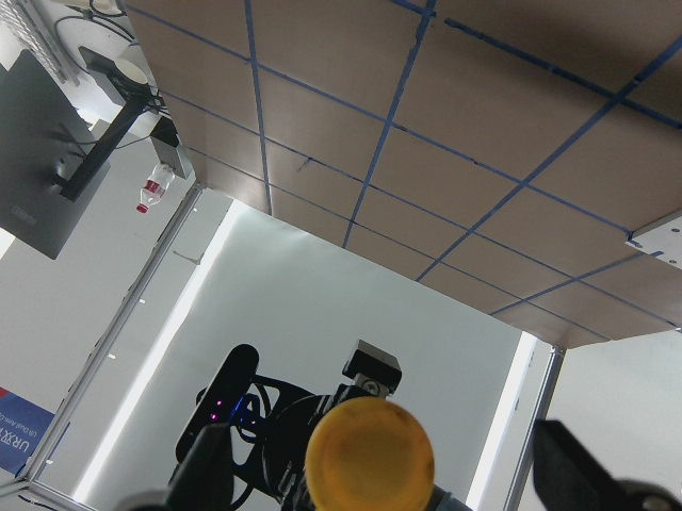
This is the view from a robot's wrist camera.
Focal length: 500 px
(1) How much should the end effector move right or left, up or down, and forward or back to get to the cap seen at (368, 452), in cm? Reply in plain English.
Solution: The fingertips will meet the cap seen at (368, 452) after a gripper-frame move of 0.4 cm left, 0.6 cm down and 0.1 cm back.
